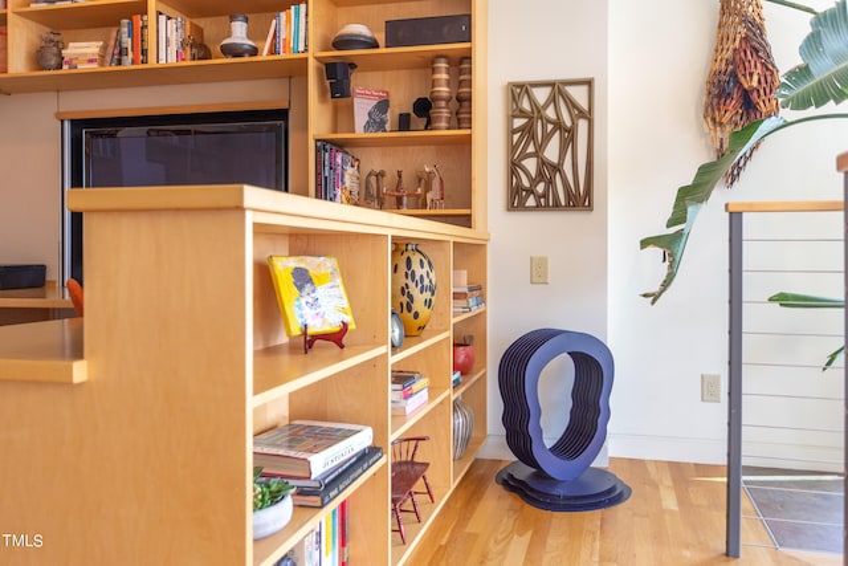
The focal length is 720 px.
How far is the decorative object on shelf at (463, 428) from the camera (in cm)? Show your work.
Edges: (459, 397), (459, 459)
Real size ≈ 24.0 cm
Size in pixels = 459 - 397 = 62 px
Depth = focal length * real size / size in pixels = 720 * 24.0 / 62 = 278.7 cm
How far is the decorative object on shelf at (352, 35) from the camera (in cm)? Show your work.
Edges: (331, 43), (378, 41)
Real size ≈ 19.8 cm
Size in pixels = sqrt((378 - 331)^2 + (43 - 41)^2) = 47 px
Depth = focal length * real size / size in pixels = 720 * 19.8 / 47 = 303.3 cm
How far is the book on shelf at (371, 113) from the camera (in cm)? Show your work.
Edges: (371, 88), (371, 133)
Real size ≈ 19.5 cm
Size in pixels = 133 - 88 = 45 px
Depth = focal length * real size / size in pixels = 720 * 19.5 / 45 = 312.0 cm
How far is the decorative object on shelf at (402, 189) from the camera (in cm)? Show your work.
Edges: (402, 169), (402, 210)
Real size ≈ 18.0 cm
Size in pixels = 210 - 169 = 41 px
Depth = focal length * real size / size in pixels = 720 * 18.0 / 41 = 316.1 cm
